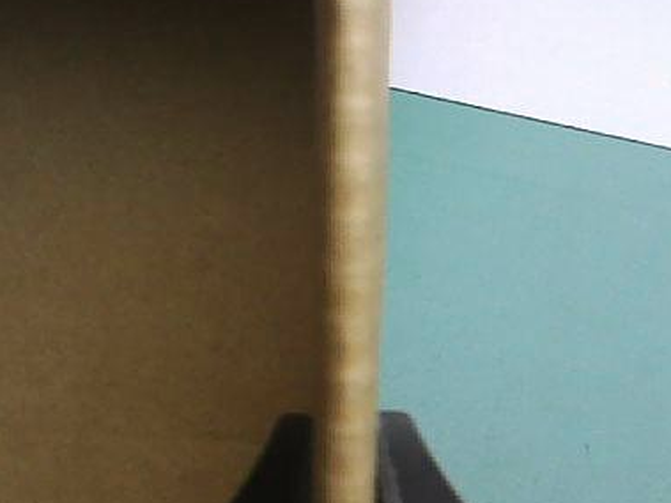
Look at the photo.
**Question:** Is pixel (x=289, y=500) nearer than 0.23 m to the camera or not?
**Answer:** Yes.

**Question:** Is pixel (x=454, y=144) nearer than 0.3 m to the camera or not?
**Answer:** No.

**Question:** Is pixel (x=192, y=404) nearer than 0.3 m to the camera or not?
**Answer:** Yes.

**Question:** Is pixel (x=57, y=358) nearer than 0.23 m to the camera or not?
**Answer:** Yes.

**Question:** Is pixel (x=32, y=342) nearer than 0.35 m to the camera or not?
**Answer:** Yes.

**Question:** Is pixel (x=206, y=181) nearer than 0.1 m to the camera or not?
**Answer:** No.

